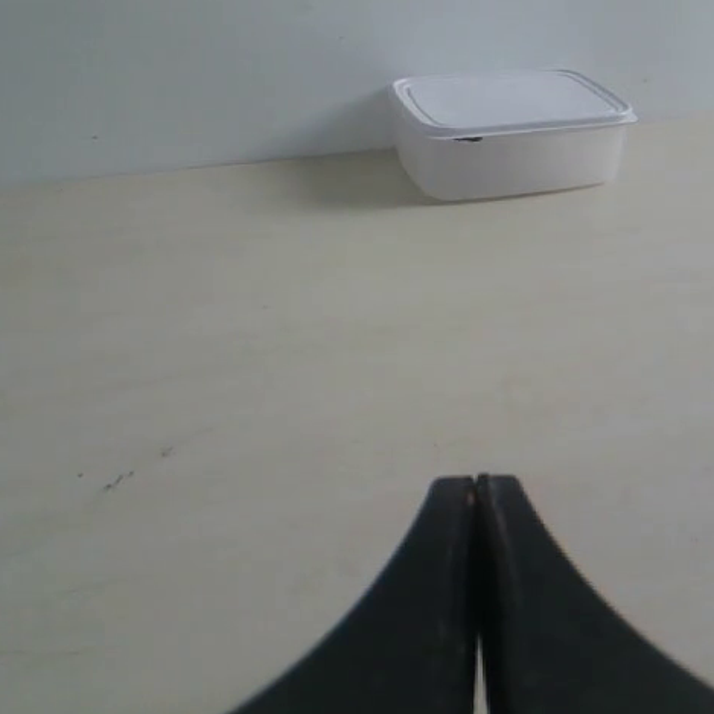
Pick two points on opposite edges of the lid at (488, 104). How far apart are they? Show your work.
True size ~ 18.2 cm
Edges: (403, 109), (616, 97)
Size in the image = sqrt((616 - 403)**2 + (109 - 97)**2) = 213 px
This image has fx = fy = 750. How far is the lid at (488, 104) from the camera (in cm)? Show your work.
Depth = focal length * true size / size in the image = 750 * 18.2 / 213 = 64.1 cm
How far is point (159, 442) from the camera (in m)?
0.367
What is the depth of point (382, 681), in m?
0.065
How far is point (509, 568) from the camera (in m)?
0.087
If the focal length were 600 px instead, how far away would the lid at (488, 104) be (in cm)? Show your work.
Depth = focal length * true size / size in the image = 600 * 18.2 / 213 = 51.3 cm
